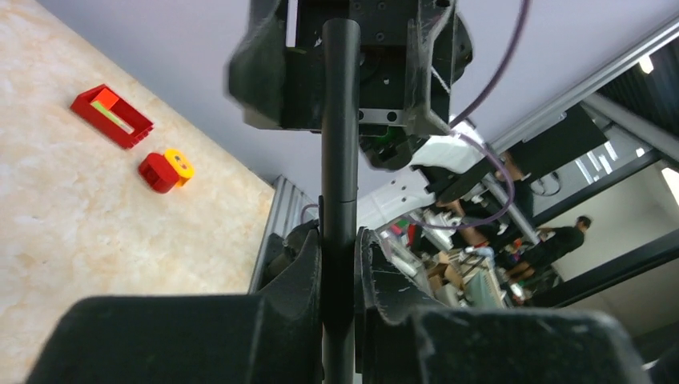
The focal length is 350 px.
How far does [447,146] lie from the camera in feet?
1.439

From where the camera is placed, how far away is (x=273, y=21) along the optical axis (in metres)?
0.173

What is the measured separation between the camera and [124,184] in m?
0.533

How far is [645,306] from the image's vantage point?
3.455 meters

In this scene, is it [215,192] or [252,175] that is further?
[252,175]

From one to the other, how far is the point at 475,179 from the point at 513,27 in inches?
15.56

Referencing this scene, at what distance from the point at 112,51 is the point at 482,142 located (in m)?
0.743

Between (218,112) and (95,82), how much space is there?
24.3 centimetres

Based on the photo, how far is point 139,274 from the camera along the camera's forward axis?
468 millimetres

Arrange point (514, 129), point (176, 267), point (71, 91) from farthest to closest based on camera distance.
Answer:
point (514, 129), point (71, 91), point (176, 267)

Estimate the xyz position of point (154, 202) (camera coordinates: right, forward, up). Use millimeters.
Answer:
(-308, 554, -16)

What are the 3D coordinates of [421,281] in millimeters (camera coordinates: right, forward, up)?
(244, 1105, -285)

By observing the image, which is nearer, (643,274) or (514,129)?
(514,129)

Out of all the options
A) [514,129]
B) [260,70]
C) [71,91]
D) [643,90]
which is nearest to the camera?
[260,70]

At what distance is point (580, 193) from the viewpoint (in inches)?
173.29

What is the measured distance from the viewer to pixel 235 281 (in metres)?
0.589

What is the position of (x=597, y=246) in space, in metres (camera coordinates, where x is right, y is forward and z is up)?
(3.207, 4.345, -0.696)

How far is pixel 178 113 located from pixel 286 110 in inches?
24.74

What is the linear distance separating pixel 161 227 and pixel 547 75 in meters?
0.841

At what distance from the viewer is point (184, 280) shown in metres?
0.516

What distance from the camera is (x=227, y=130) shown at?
0.823 metres

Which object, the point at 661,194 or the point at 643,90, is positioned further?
the point at 661,194

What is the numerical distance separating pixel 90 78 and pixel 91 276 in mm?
379
